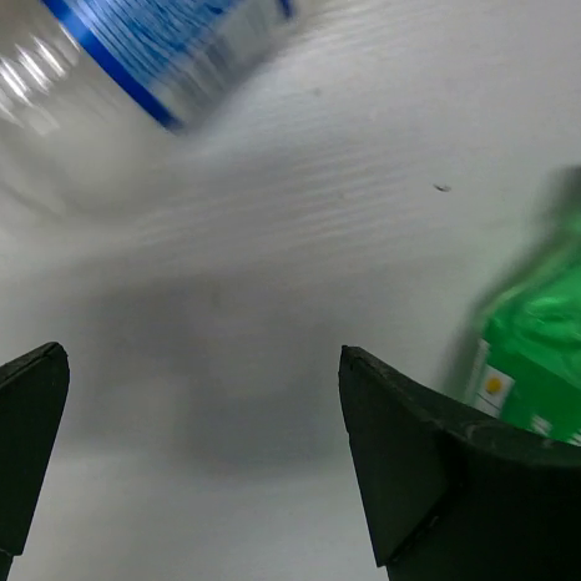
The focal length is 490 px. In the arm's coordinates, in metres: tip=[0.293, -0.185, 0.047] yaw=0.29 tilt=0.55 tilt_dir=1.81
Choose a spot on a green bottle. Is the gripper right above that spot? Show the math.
Green bottle: pixel (550, 364)
Going straight down, the gripper lands at: (202, 315)
Offset right in the image: about 0.104 m
Offset up in the image: about 0.000 m
Image right, in the arm's axes = (cos(yaw), sin(yaw)) = (cos(0.29), sin(0.29)) = (0.958, 0.286)
Image up, in the arm's axes = (-sin(yaw), cos(yaw)) = (-0.286, 0.958)
Move = offset right * image right + offset up * image up = 0.104 * (0.958, 0.286) + 0.000 * (-0.286, 0.958) = (0.100, 0.030) m
Target = tip + move = (0.293, -0.185) + (0.100, 0.030) = (0.393, -0.155) m
Distance to move = sqrt(0.100^2 + 0.030^2) = 0.104 m
Lined up (within 0.02 m)? 0.104 >= 0.02, so no
